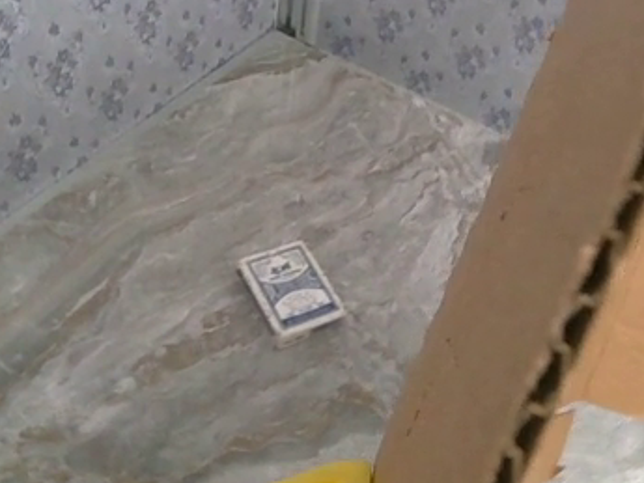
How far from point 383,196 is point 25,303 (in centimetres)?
35.4

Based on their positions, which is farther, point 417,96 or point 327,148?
point 417,96

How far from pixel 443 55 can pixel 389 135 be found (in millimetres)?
156

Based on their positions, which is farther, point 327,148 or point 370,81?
point 370,81

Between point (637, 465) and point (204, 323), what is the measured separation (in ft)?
1.239

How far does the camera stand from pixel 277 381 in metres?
0.604

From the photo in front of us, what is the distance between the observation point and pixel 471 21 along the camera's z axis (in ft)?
2.799

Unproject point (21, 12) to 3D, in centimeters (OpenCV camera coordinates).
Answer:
(-24.4, -18.8, 60.4)

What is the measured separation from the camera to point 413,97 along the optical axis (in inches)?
34.49

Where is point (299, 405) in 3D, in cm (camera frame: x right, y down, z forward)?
(-1.7, 13.1, 59.2)

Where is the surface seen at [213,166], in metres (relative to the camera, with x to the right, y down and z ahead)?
(-0.110, -0.077, 0.761)

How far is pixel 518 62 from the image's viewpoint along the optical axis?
852mm

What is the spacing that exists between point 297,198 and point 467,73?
0.306 meters

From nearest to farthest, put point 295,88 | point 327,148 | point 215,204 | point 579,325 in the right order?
point 579,325, point 215,204, point 327,148, point 295,88

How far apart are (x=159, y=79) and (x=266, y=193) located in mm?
189

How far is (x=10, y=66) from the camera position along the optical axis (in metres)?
0.622

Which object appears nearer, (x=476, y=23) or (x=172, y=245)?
(x=172, y=245)

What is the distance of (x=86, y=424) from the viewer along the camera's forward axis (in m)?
0.563

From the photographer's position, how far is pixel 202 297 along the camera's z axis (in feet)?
2.141

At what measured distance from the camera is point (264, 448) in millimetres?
565

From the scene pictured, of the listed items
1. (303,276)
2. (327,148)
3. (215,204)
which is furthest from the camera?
(327,148)

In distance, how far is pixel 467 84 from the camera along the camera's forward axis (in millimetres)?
910

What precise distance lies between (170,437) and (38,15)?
0.364 metres
